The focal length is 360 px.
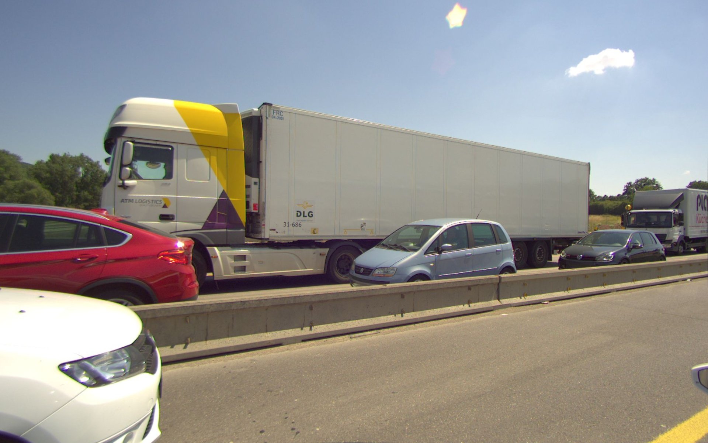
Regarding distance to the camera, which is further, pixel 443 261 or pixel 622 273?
pixel 622 273

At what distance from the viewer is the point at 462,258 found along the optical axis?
729 centimetres

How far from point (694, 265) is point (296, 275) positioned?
12700mm

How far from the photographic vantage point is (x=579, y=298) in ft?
24.7

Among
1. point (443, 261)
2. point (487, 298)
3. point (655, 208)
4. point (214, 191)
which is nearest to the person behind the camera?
point (487, 298)

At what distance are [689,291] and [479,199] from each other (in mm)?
5461

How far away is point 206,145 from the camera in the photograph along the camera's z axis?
24.5 feet

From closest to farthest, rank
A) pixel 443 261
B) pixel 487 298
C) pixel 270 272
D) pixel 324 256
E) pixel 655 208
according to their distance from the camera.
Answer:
pixel 487 298
pixel 443 261
pixel 270 272
pixel 324 256
pixel 655 208

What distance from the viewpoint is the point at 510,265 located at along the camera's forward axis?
8036 millimetres

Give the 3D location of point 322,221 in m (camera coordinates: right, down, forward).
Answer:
(-0.82, -0.05, 8.78)

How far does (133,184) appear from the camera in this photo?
686 cm

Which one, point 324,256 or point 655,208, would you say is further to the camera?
point 655,208

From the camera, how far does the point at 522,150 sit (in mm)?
12794

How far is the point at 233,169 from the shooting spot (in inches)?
305

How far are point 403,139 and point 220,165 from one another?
193 inches

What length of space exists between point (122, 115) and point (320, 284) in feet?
17.1

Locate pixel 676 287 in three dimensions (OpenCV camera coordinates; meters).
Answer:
(8.00, 1.52, 9.07)

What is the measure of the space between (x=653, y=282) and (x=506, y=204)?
14.5 feet

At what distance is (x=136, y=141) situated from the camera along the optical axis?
6621 millimetres

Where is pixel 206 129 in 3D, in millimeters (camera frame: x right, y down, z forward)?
(-3062, -1853, 7413)

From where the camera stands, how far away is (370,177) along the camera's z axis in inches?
372

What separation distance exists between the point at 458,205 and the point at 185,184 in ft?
25.0

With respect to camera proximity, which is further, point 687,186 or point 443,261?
point 687,186
